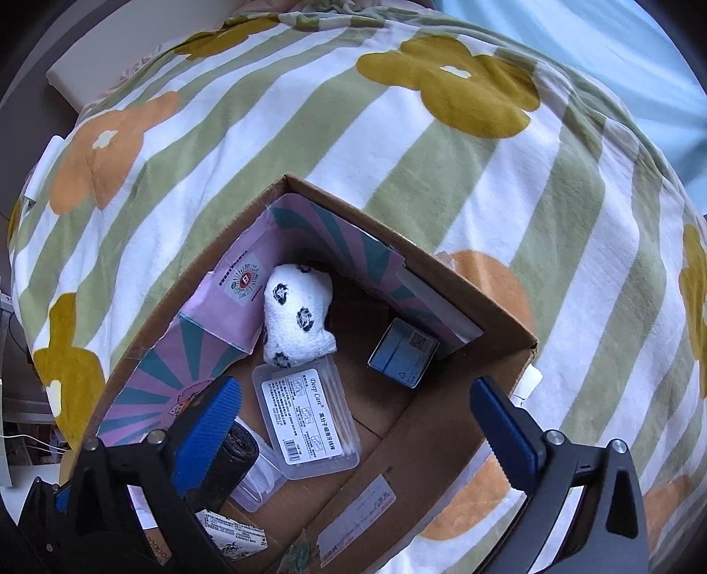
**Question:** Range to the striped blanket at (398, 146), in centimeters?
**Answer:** Roughly 22.9 centimeters.

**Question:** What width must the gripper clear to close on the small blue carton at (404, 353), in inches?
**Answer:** Roughly 1.4 inches.

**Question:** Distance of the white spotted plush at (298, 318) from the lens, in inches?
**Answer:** Roughly 6.1 inches.

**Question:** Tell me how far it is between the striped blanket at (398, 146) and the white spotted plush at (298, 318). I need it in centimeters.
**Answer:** Roughly 19.2 centimeters.

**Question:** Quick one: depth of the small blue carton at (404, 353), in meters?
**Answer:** Roughly 0.170 meters.

